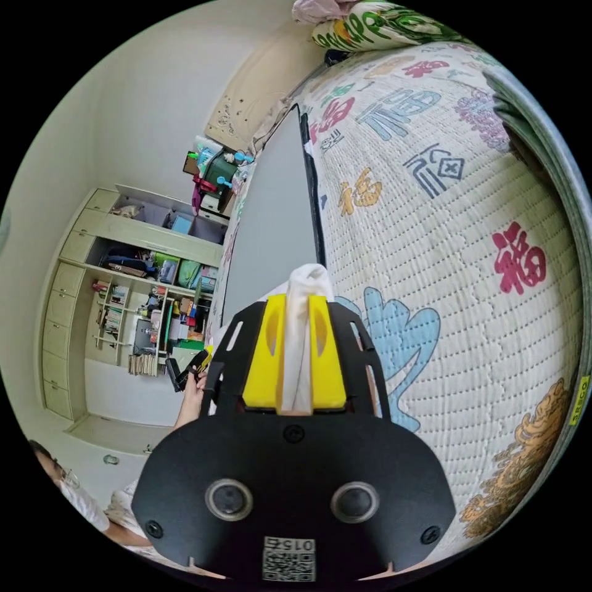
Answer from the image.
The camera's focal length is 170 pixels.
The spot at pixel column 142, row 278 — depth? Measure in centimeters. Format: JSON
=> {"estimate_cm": 266.7}
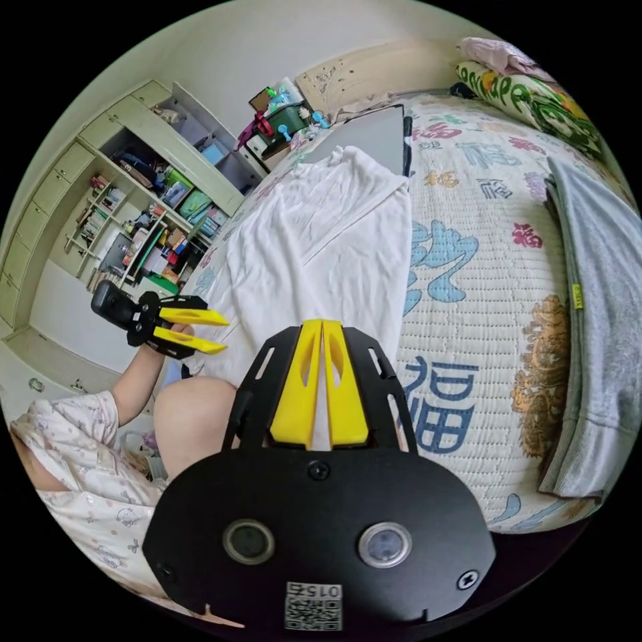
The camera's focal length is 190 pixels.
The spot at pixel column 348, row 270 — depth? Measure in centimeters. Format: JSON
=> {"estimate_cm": 35.1}
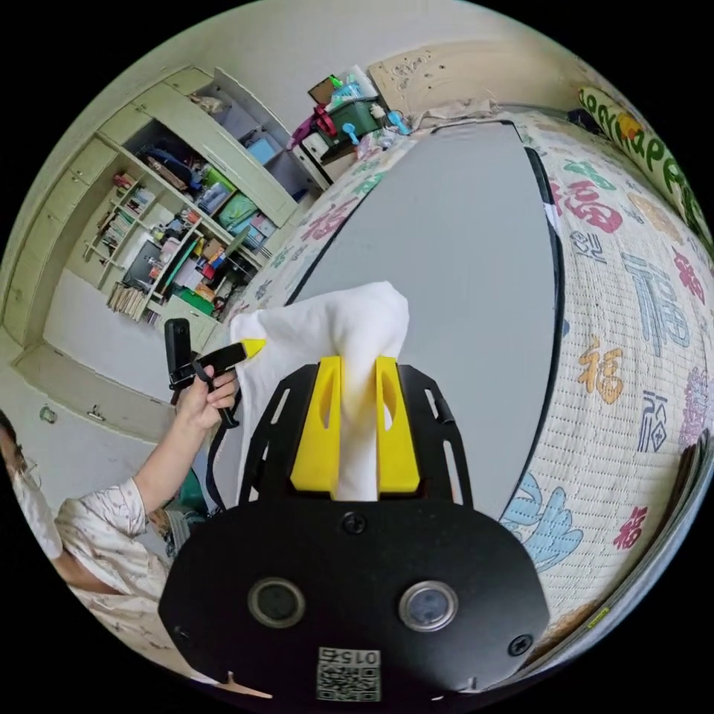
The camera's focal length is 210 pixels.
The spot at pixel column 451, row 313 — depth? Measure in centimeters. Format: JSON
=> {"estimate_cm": 31.4}
